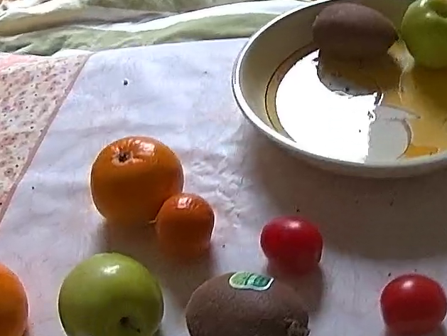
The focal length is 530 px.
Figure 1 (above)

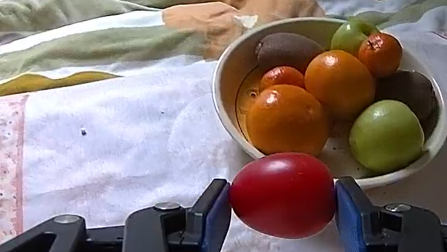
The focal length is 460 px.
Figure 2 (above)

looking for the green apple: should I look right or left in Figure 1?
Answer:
left
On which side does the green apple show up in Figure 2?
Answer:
right
